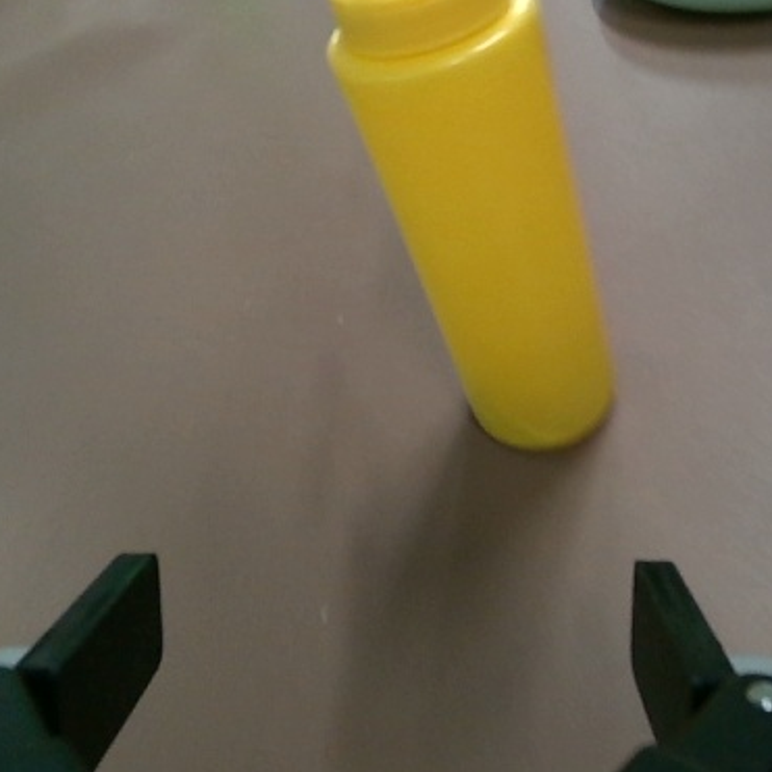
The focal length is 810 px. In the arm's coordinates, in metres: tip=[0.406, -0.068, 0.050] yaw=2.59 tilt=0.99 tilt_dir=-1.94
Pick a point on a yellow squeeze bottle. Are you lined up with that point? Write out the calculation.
Yellow squeeze bottle: pixel (435, 50)
Spot straight below the gripper: (479, 690)
Error right in the picture ≈ 0.030 m (as if seen from straight overhead; perspective puts the point's pixel left of the landing spot)
Error up in the picture ≈ 0.066 m
Picture right, in the arm's axes = (cos(yaw), sin(yaw)) = (cos(2.59), sin(2.59)) = (-0.852, 0.524)
Picture up, in the arm's axes = (-sin(yaw), cos(yaw)) = (-0.524, -0.852)
Move = error right × picture right + error up × picture up = 0.030 × (-0.852, 0.524) + 0.066 × (-0.524, -0.852) = (-0.060, -0.041) m
Goal = tip + move = (0.406, -0.068) + (-0.060, -0.041) = (0.346, -0.109) m
Distance to move = √((-0.060)² + (-0.041)²) = 0.073 m
Lined up (within 0.02 m)? 0.073 ≥ 0.02, so no
